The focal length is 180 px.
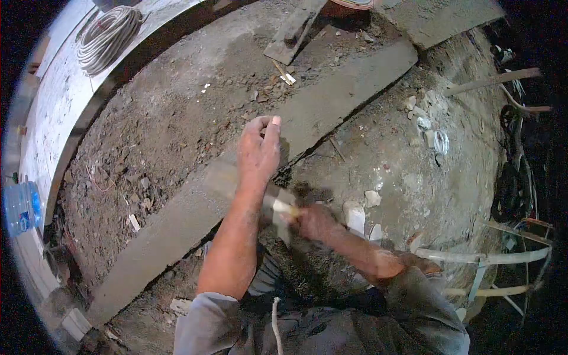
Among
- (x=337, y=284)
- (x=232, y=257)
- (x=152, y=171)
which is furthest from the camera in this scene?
(x=152, y=171)

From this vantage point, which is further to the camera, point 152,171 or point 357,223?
point 357,223

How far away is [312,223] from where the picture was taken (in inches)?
14.99

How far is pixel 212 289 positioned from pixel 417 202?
37.25 inches

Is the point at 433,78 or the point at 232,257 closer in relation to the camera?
the point at 232,257

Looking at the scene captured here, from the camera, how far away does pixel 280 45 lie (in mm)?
525

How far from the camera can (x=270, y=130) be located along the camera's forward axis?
0.284 meters

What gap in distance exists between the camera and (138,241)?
50.7cm

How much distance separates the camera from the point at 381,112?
2.125ft

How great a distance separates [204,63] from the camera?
51.1 cm

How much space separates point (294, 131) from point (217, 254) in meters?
0.365

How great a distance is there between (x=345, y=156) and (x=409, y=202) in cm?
44.2

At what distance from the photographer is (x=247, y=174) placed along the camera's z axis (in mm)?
264

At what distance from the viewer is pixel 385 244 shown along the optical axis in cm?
72.0

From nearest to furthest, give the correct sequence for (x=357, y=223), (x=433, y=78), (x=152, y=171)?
(x=152, y=171)
(x=357, y=223)
(x=433, y=78)

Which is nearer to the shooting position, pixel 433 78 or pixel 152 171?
pixel 152 171

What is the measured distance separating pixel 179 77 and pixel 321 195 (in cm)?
68.4

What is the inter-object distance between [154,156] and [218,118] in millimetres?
271

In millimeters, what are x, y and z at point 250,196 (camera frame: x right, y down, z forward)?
(-49, 22, 263)

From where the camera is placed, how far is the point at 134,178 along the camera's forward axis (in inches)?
19.48

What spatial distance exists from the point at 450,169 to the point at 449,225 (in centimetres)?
40.2

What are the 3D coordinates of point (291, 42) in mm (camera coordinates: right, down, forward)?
(27, -506, 518)

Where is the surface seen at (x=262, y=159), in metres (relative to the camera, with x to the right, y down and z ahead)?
(-0.032, -0.032, 0.263)
